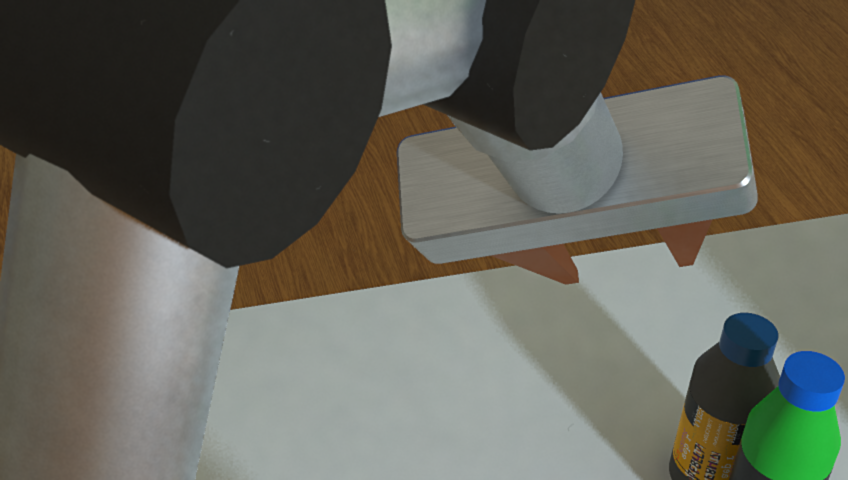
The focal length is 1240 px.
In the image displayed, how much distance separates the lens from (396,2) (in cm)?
30.5

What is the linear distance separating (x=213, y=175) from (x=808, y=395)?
442 mm

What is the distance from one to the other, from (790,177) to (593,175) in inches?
87.85

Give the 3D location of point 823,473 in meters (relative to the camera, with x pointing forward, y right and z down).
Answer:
(0.641, 0.207, 0.121)

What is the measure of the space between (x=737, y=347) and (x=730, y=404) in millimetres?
35

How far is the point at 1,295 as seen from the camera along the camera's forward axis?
0.959ft

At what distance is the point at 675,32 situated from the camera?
304.0cm

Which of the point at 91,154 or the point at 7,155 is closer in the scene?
the point at 91,154

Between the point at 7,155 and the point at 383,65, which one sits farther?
the point at 7,155

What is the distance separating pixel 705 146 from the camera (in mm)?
486

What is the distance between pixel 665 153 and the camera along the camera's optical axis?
0.490 metres

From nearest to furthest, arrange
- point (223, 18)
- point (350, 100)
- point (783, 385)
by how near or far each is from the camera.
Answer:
point (223, 18) < point (350, 100) < point (783, 385)

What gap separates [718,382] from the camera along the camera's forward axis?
0.690 metres

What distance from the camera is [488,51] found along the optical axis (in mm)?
338

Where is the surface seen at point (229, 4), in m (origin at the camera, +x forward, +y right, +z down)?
(0.234, -0.037, -0.044)

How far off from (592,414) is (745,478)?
148 millimetres

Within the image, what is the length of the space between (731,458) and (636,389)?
0.360 feet

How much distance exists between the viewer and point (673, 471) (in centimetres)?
75.0

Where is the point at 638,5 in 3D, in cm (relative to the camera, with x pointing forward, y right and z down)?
(314.0, 54.3, -59.4)

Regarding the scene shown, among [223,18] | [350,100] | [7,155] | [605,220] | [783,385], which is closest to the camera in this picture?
[223,18]

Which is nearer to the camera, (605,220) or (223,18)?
(223,18)

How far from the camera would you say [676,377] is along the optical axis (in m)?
0.822

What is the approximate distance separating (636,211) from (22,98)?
0.293 m
